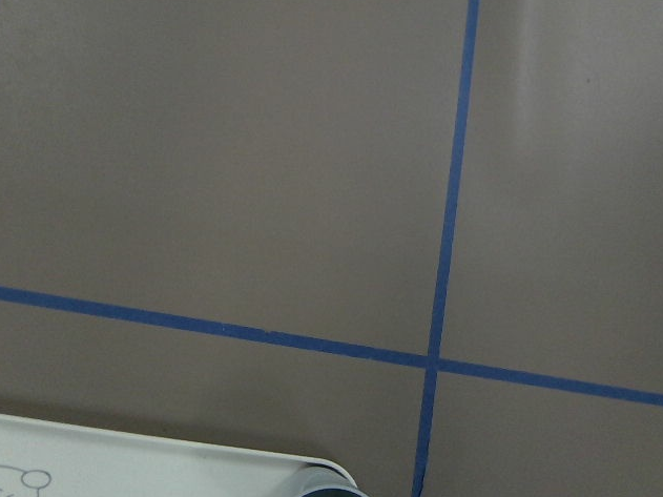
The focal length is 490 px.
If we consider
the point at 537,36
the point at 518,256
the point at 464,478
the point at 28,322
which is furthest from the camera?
the point at 537,36

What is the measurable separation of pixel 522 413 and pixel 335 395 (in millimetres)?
154

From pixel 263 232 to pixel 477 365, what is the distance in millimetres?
204

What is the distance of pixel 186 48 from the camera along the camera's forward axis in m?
0.408

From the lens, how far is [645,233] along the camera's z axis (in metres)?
0.438

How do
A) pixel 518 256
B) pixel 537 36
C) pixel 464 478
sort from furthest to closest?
pixel 537 36
pixel 518 256
pixel 464 478

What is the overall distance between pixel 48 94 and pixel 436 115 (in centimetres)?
31.9

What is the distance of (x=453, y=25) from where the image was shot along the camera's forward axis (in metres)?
0.449

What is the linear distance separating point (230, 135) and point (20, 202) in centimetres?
16.6

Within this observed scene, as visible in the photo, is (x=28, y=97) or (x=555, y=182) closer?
(x=28, y=97)

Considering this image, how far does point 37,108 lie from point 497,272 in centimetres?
39.4

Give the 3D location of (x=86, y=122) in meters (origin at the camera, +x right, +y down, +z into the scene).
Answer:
(-0.193, -0.100, 0.386)

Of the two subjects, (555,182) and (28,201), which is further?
(555,182)

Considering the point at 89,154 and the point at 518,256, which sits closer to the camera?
the point at 89,154

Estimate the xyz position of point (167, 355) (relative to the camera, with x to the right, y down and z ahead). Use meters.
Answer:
(-0.122, 0.080, 0.364)

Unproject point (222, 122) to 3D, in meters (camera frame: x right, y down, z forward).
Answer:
(-0.090, -0.103, 0.401)

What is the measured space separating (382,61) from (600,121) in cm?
21.0

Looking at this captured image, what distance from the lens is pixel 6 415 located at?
33.6cm

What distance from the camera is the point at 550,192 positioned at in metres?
0.432

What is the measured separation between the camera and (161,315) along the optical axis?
369 millimetres

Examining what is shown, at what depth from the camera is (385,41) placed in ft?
1.429

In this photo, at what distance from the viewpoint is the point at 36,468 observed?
1.106 feet

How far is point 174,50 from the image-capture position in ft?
1.334
